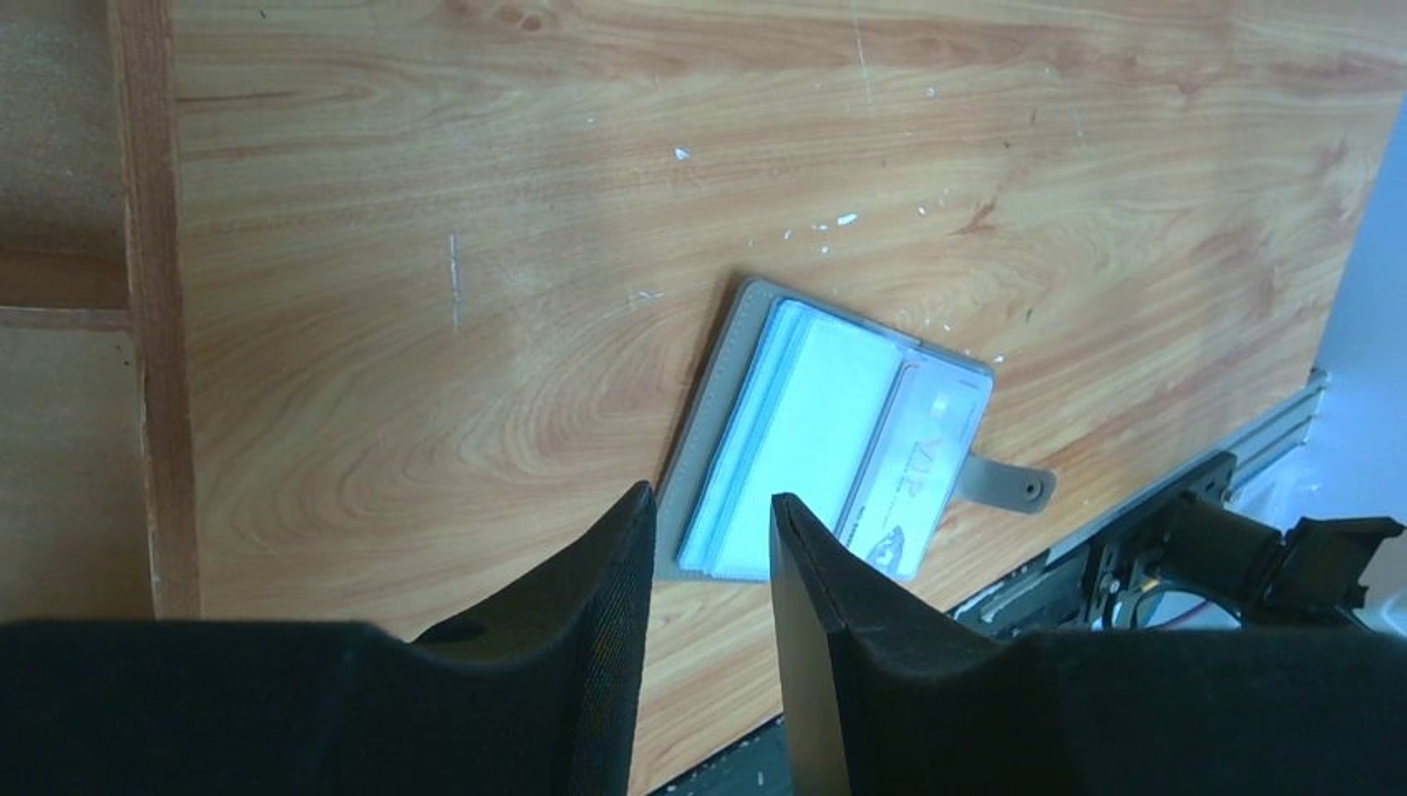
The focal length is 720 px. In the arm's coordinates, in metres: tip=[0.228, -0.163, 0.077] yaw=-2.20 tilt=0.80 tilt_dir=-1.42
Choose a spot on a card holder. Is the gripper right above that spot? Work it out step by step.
Card holder: pixel (837, 407)
Going straight down, the gripper lands at: (569, 400)
Offset right in the picture: about 0.094 m
Offset up in the picture: about -0.017 m
Picture right, in the arm's axes = (cos(yaw), sin(yaw)) = (cos(-2.20), sin(-2.20)) = (-0.589, -0.808)
Picture up, in the arm's axes = (-sin(yaw), cos(yaw)) = (0.808, -0.589)
Move = offset right * picture right + offset up * picture up = 0.094 * (-0.589, -0.808) + (-0.017) * (0.808, -0.589) = (-0.069, -0.066) m
Goal = tip + move = (0.228, -0.163) + (-0.069, -0.066) = (0.159, -0.229) m
Length of the move = sqrt((-0.069)^2 + (-0.066)^2) = 0.095 m
Lined up (within 0.02 m)? 0.095 >= 0.02, so no
